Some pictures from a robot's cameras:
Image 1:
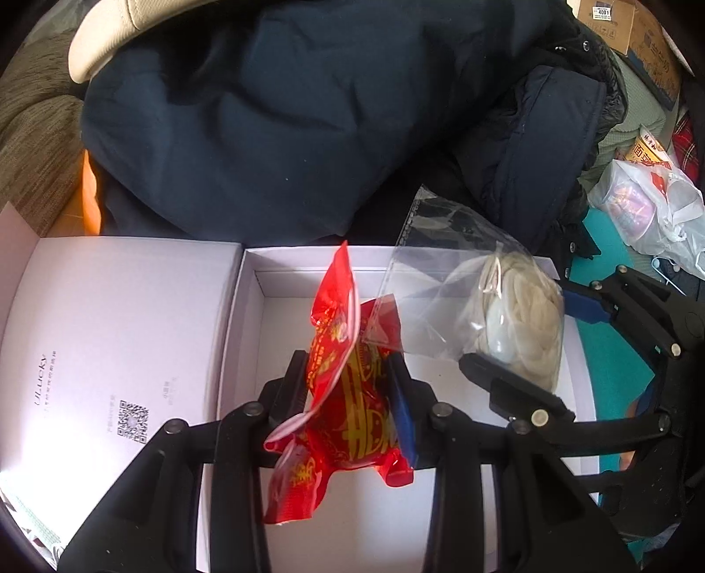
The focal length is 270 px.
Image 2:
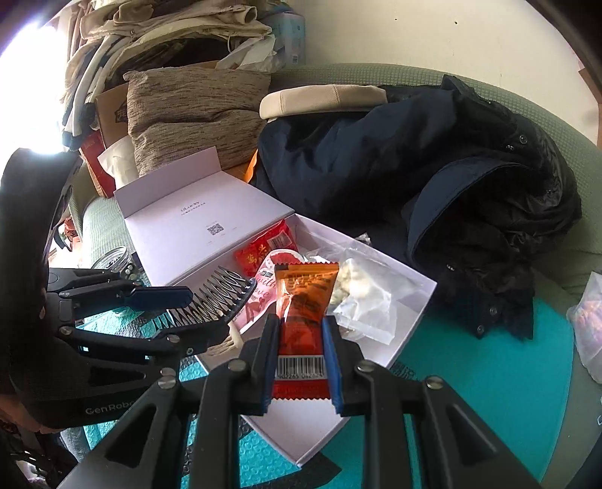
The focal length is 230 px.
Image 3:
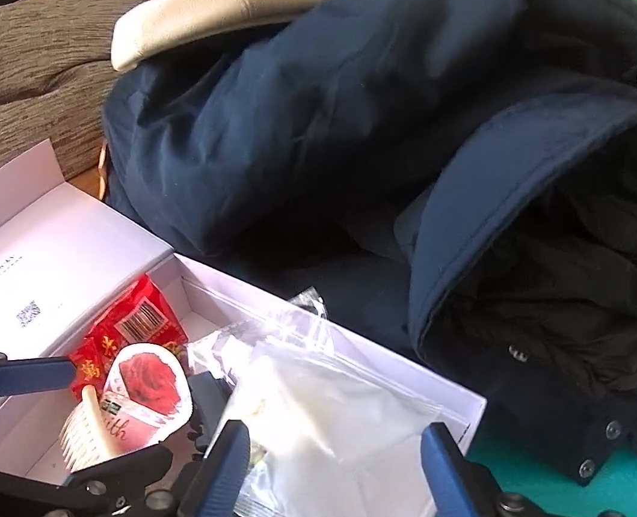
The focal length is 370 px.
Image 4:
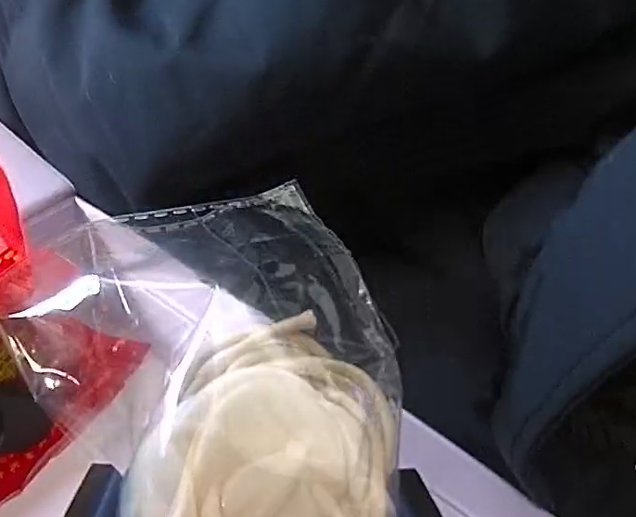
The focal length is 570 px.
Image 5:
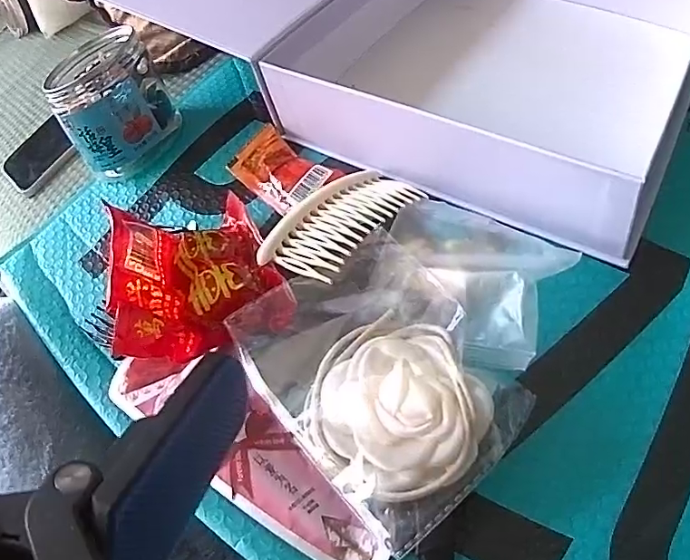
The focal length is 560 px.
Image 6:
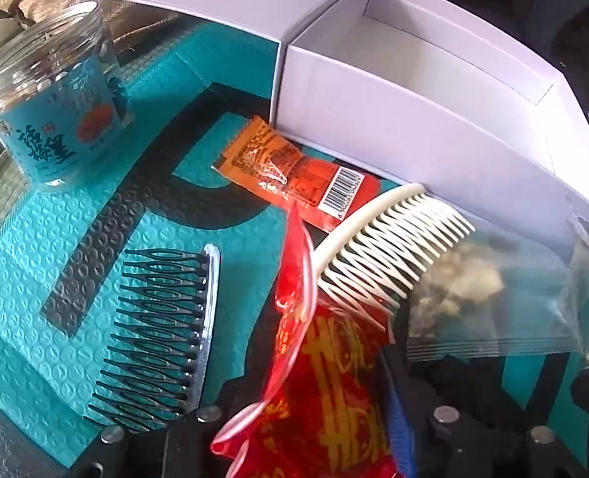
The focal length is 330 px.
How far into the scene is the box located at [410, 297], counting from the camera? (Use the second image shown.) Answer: 23.8cm.
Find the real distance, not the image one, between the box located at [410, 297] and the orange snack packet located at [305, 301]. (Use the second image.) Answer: 17.1cm.
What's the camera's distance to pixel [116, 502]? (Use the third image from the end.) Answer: 9.5cm.
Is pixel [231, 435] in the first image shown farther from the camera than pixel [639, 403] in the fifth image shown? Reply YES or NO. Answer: NO.
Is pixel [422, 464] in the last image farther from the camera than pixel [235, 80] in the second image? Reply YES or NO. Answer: NO.
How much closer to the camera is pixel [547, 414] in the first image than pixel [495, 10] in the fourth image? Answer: 6.3cm.
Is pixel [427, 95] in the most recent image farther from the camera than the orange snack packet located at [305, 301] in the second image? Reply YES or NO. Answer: YES.
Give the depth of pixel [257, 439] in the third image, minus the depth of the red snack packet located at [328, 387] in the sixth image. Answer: 4.4cm.
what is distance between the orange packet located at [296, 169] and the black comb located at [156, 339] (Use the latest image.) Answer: 10.5cm.
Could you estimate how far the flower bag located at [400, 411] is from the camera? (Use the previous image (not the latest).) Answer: 19.8cm.
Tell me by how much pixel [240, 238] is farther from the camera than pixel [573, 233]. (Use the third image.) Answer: 4.6cm.
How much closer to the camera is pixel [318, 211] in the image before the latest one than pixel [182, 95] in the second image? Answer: 7.4cm.
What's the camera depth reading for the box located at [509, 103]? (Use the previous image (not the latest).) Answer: 31.7cm.
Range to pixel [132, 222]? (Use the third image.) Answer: 27.5cm.
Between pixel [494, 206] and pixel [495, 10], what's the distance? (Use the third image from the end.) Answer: 7.2cm.
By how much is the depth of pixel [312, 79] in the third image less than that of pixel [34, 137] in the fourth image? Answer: 5.5cm.
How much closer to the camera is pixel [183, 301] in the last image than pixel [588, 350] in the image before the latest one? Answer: 9.7cm.
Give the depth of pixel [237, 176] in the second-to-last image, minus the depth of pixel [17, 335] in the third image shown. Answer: 15.4cm.
